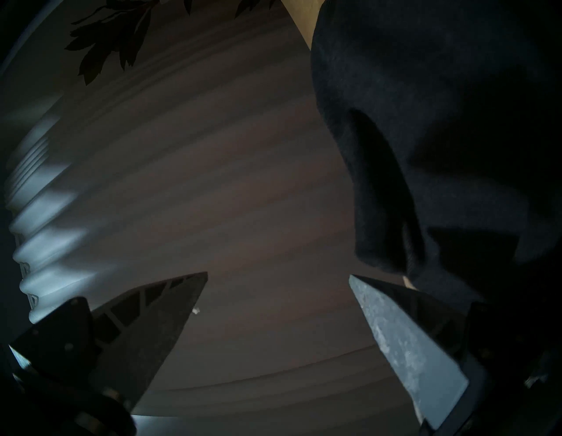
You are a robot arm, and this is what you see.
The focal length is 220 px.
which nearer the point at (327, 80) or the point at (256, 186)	The point at (327, 80)
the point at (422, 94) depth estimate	8.6 cm
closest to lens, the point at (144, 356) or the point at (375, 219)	The point at (144, 356)
